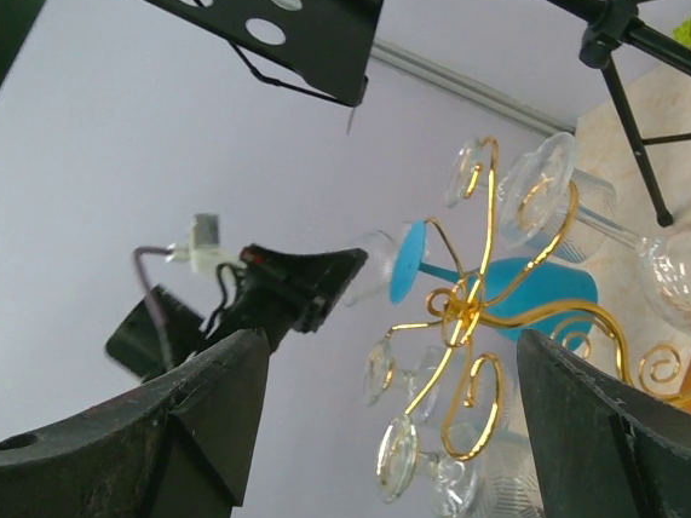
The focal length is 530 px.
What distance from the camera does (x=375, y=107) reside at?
0.963 meters

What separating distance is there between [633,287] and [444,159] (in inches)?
17.04

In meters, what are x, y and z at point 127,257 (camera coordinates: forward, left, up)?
(0.845, 0.333, 0.003)

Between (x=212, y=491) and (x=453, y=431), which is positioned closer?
(x=212, y=491)

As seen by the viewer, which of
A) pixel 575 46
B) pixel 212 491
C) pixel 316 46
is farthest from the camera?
pixel 575 46

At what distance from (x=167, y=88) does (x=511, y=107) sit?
0.621 m

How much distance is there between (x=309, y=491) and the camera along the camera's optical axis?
83.2 centimetres

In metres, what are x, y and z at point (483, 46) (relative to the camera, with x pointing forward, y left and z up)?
(0.883, -0.238, 0.366)

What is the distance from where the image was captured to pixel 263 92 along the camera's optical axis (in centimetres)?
92.8

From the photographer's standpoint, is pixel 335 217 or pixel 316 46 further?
pixel 335 217

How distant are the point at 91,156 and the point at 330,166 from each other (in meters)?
0.376

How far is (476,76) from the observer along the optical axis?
37.90 inches

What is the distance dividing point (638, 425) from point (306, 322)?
0.456m

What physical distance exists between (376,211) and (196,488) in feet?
2.769

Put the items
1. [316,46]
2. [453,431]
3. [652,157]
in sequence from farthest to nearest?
[652,157] > [316,46] > [453,431]

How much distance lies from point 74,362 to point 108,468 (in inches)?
32.71

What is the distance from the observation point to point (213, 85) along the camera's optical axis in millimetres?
914

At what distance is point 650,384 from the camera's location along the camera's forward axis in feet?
1.878

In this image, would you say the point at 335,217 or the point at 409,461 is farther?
the point at 335,217

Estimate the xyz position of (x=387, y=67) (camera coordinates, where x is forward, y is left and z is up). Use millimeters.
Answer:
(981, -81, 359)

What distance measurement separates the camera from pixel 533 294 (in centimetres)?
43.7

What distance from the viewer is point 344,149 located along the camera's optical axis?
0.938 m

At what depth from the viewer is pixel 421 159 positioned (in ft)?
3.159
